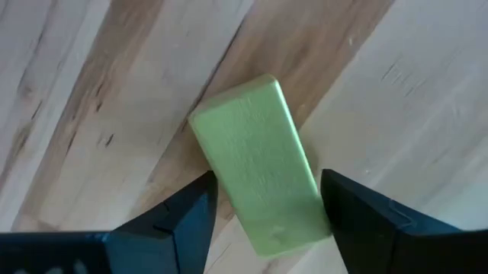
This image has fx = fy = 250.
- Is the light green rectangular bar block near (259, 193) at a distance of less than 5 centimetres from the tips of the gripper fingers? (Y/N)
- Y
